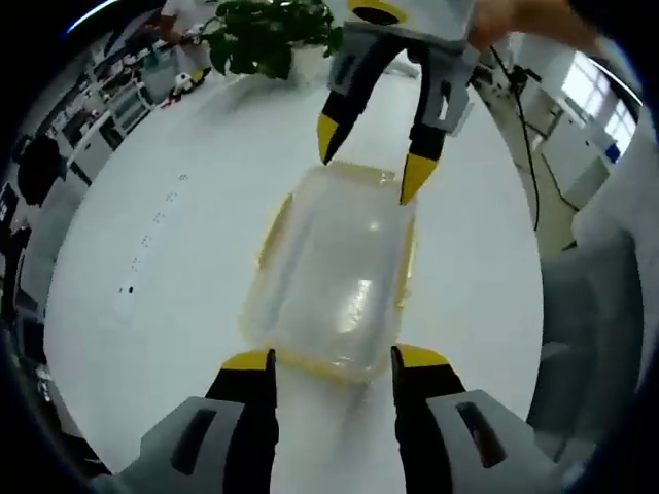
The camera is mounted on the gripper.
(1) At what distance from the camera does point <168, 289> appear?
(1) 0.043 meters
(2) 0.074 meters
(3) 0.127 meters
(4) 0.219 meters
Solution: 4
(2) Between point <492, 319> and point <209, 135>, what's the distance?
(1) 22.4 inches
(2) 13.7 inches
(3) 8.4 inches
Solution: 1
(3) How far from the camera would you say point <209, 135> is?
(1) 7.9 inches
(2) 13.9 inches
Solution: 2
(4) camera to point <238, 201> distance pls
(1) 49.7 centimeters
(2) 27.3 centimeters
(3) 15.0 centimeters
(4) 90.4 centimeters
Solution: 2
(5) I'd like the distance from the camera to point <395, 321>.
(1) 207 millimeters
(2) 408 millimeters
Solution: 1
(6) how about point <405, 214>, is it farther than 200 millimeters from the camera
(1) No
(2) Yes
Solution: 2
